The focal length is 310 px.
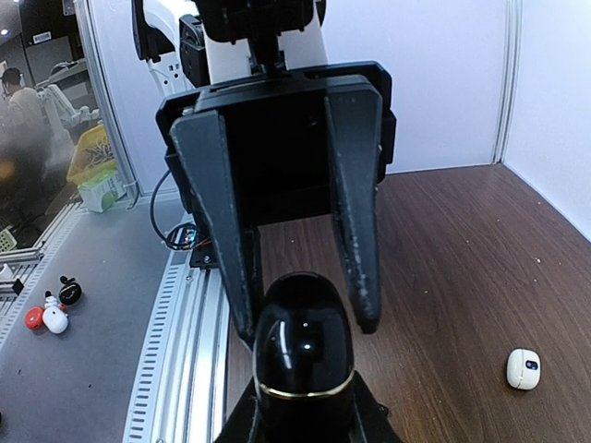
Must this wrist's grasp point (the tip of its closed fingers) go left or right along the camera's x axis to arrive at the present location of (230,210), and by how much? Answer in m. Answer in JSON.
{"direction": "left", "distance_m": 0.022}

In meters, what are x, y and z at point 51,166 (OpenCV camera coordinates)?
(-1.086, -0.231, 1.055)

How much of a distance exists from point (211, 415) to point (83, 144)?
1002mm

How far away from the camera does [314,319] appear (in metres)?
0.066

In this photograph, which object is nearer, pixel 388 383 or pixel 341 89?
pixel 341 89

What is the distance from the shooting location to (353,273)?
81 millimetres

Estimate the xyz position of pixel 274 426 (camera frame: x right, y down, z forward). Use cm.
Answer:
(-0.6, 4.8, 6.1)

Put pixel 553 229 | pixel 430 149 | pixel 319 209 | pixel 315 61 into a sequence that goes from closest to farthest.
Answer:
pixel 315 61 < pixel 319 209 < pixel 553 229 < pixel 430 149

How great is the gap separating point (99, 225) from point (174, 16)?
1.950 ft

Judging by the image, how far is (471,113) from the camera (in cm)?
71.7

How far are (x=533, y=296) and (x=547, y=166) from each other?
0.406m

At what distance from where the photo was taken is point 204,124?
0.100 meters

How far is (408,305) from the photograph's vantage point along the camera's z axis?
0.416m

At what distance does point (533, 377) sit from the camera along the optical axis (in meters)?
0.266

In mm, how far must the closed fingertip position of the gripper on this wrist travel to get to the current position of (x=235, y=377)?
303

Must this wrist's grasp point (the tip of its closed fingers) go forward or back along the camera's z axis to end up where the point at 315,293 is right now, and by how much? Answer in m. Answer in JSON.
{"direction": "back", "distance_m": 0.019}

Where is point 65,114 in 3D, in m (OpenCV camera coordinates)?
(-0.944, -0.421, 0.965)

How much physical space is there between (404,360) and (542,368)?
0.195m

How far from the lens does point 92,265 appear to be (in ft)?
1.784

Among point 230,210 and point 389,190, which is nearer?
point 230,210

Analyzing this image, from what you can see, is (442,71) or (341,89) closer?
(341,89)

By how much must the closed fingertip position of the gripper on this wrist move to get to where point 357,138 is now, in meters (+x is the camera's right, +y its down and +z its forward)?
(0.016, -0.079, 0.001)

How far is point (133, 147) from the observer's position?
686 mm

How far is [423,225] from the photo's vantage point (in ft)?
1.834

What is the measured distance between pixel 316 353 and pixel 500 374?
1.250 ft

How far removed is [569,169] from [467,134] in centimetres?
30.3

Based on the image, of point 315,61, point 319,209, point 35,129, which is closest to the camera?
point 315,61
